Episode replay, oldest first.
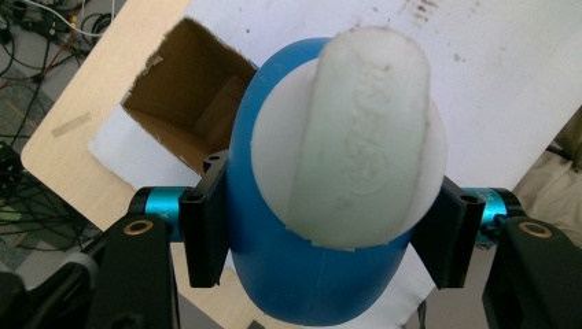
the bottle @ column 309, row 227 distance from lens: 66 mm
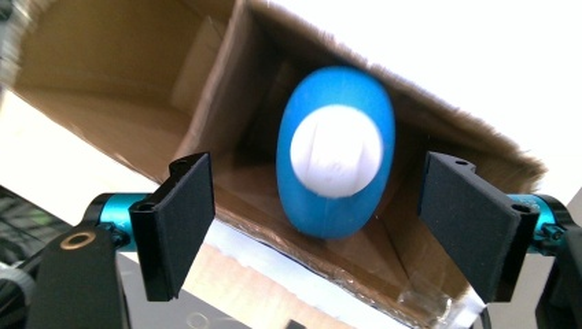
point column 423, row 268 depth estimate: 177 mm
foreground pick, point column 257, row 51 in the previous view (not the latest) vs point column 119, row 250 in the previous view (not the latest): point column 119, row 250 in the previous view (not the latest)
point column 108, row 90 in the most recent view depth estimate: 225 mm
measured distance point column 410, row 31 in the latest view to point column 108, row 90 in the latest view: 261 mm
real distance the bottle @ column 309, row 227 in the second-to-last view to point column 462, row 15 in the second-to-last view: 449 mm
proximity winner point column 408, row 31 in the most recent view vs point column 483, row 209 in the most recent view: point column 483, row 209 in the most recent view
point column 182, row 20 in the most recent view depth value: 270 mm
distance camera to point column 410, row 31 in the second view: 272 mm
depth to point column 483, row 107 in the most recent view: 275 mm
